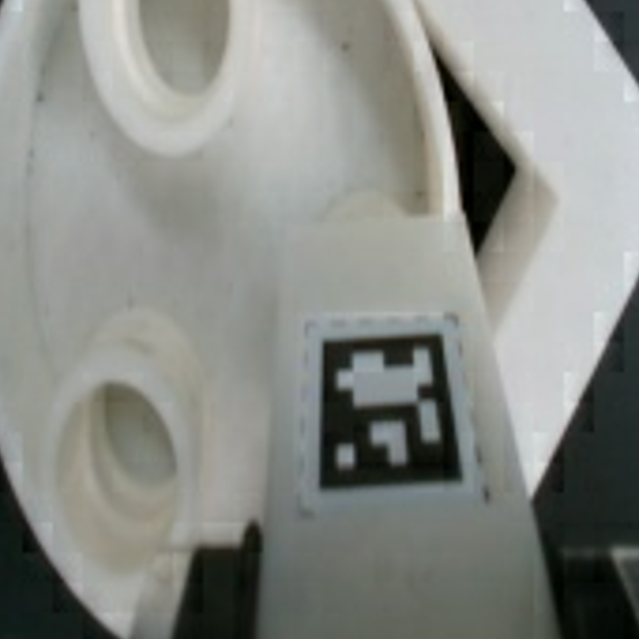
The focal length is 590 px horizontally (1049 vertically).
Measured in 3D, the distance from point (633, 441) to point (452, 16) is 9.1 centimeters.
Comparing how far point (24, 629) and point (189, 437) are from the camera, the nearer is point (189, 437).
The camera sees point (182, 328) at a depth of 14.9 centimeters.
Relative to the camera, point (622, 264) sits at a depth of 12.4 centimeters.
The 3D distance between point (622, 264) and point (182, 328) comes to 10.2 centimeters.
